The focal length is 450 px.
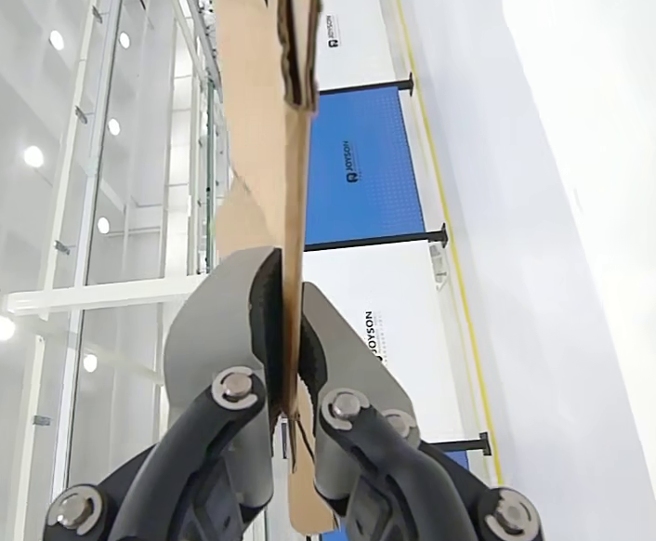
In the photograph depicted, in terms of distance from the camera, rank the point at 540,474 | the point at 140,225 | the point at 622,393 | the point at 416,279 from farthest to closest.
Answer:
the point at 140,225, the point at 416,279, the point at 540,474, the point at 622,393

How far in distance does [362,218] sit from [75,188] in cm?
358.3

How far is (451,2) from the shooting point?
8.820 feet

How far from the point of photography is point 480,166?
2.464 m

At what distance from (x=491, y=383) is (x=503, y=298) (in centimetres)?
54.1

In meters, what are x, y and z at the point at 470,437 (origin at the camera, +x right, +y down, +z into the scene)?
(0.850, 0.993, 2.668)

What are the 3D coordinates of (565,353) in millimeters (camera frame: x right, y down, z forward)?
(913, 321, 1760)

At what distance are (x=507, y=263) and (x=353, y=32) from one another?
282.0 centimetres

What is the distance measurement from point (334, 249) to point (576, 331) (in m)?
1.808

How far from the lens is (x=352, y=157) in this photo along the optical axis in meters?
3.526

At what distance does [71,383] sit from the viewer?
3.818 meters

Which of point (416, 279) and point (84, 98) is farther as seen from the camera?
point (84, 98)

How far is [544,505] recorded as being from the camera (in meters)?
1.983

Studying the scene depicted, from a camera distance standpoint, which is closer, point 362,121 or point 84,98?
point 362,121

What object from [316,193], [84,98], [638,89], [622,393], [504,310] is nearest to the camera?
[638,89]

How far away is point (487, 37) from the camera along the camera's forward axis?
2.241 metres

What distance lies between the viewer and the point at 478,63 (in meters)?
2.370

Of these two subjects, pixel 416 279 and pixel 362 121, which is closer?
pixel 416 279

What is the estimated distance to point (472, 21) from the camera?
94.42 inches

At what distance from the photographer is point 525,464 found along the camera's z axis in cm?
215.7

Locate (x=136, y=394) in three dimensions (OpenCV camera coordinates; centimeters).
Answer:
(-262.0, 169.7, 579.9)

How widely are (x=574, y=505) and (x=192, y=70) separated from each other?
9.171m

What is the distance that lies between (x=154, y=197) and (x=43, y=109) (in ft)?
6.538
